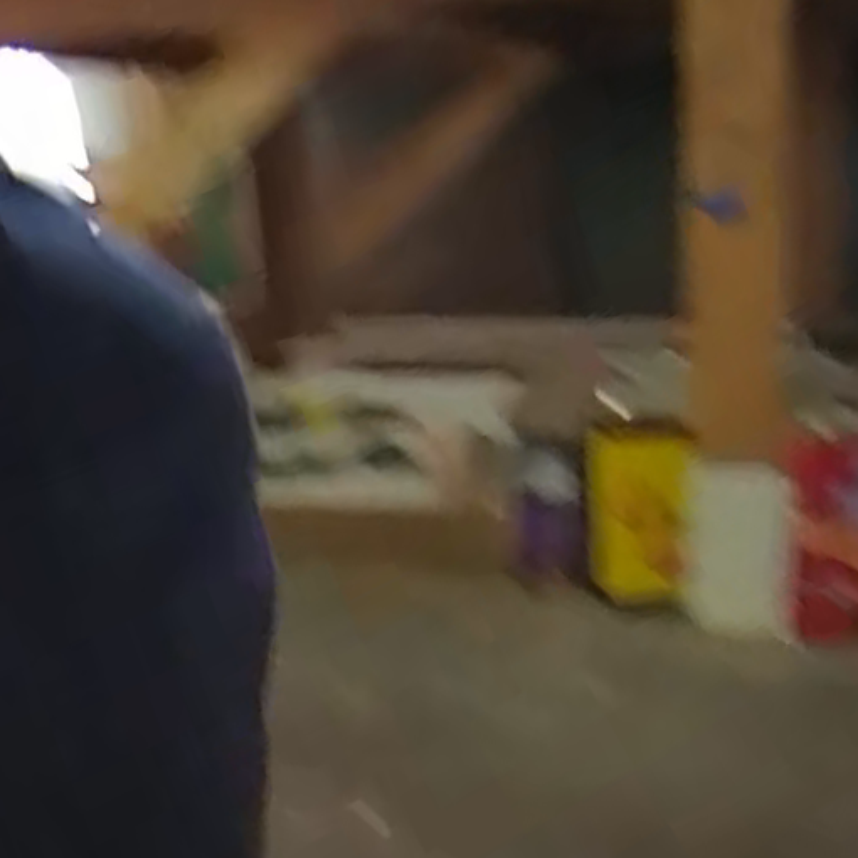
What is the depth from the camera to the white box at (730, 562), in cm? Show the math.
Edge pixels: (743, 461), (736, 637)
True size parallel to the image plane ~ 19.2 cm
Apparent size = sqrt((743 - 736)**2 + (637 - 461)**2) = 176 px
Focal length ~ 1130 px
Depth = focal length * true size / apparent size = 1130 * 19.2 / 176 = 123.3 cm
